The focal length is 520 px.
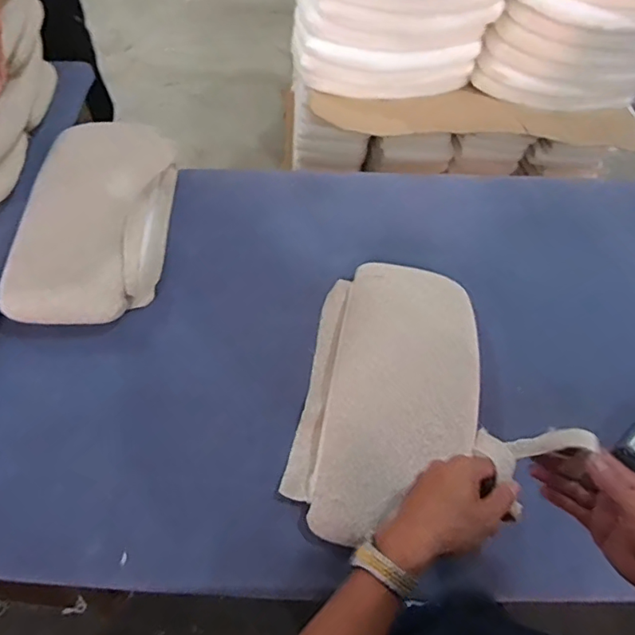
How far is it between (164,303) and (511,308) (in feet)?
1.954

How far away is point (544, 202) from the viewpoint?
100.7cm

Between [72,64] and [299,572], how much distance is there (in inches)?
43.43

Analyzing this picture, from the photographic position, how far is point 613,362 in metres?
0.853

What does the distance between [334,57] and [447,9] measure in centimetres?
28.4

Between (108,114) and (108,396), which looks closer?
(108,396)

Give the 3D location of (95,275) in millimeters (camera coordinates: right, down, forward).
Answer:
(-337, -64, 782)

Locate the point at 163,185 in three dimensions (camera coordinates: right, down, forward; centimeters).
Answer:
(-30.6, -26.3, 102.6)

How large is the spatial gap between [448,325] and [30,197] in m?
0.775

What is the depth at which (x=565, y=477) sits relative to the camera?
535 mm

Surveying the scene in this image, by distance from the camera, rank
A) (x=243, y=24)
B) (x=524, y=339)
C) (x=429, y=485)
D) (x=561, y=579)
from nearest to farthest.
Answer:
(x=429, y=485), (x=561, y=579), (x=524, y=339), (x=243, y=24)

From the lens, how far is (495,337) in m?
0.873

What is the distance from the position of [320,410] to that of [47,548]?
0.397 m

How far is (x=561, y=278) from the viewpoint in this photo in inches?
36.47

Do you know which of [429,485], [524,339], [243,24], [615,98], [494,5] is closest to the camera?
[429,485]

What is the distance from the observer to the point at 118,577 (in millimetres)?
660

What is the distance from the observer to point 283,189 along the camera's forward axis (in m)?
0.963

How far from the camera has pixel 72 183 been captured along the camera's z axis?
0.951 m

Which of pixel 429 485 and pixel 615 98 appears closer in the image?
pixel 429 485

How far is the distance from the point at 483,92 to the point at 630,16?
0.348m

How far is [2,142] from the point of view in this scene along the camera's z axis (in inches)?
34.92

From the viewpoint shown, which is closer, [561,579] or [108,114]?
[561,579]

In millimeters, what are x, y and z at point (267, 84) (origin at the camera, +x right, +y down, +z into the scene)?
(-231, -1080, 2384)
